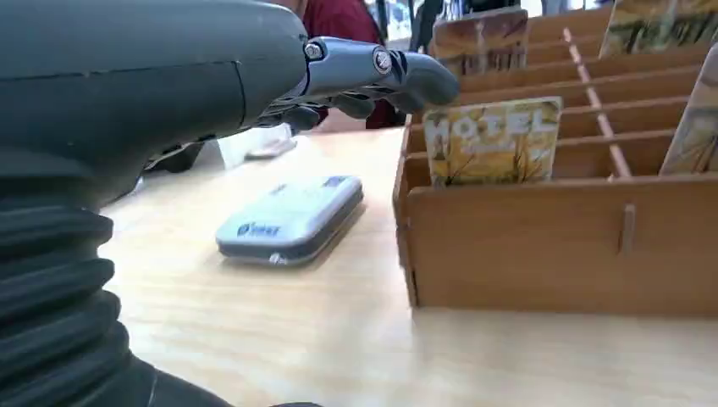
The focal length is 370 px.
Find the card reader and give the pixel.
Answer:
(291, 219)

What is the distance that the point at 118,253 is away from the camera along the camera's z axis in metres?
0.36

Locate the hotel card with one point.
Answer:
(490, 140)
